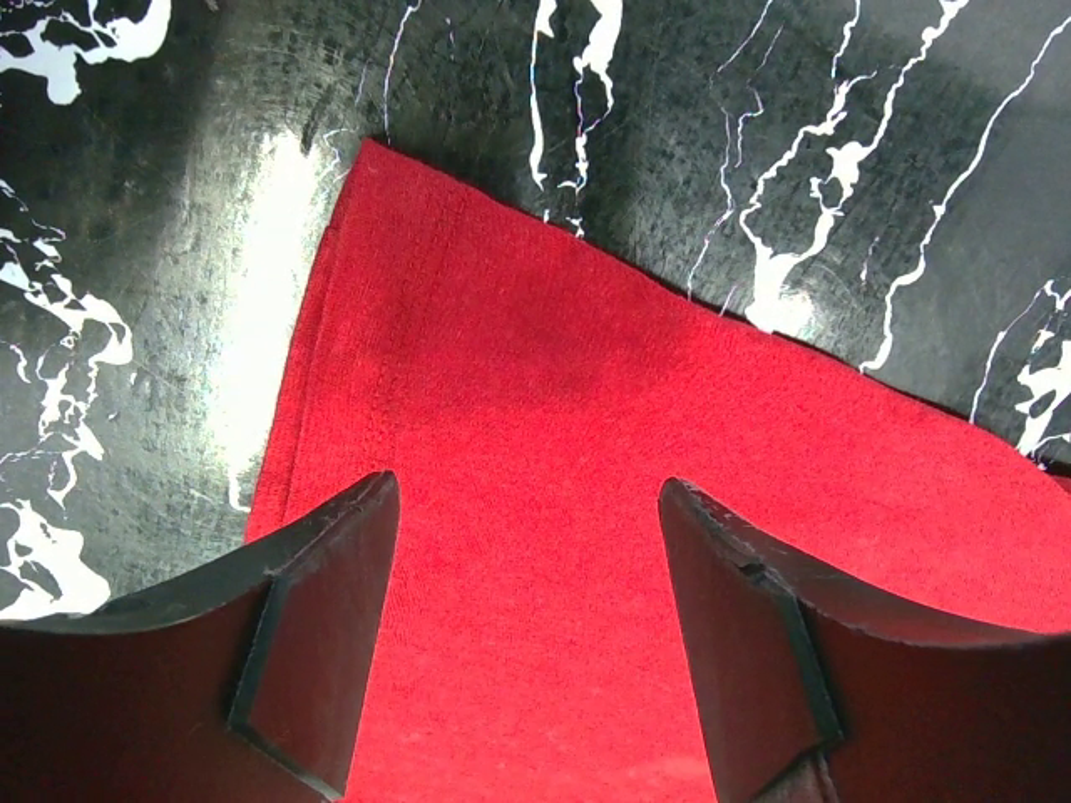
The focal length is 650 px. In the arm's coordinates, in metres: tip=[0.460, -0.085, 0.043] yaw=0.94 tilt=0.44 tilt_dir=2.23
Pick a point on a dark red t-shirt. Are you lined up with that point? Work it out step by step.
Dark red t-shirt: at (553, 435)
Spot straight below the gripper: (517, 432)
Offset right in the image ≈ 0.010 m
Offset up in the image ≈ -0.002 m
Image right, in the arm's axes = (cos(yaw), sin(yaw)) = (cos(0.94), sin(0.94)) = (0.590, 0.808)
Image up, in the arm's axes = (-sin(yaw), cos(yaw)) = (-0.808, 0.590)
Move = offset right · image right + offset up · image up = 0.010 · (0.590, 0.808) + (-0.002) · (-0.808, 0.590) = (0.008, 0.007) m
Goal = tip + move = (0.460, -0.085) + (0.008, 0.007) = (0.468, -0.078) m
Distance to move = √(0.008² + 0.007²) = 0.011 m
Lined up (within 0.02 m)? 0.011 < 0.02, so yes
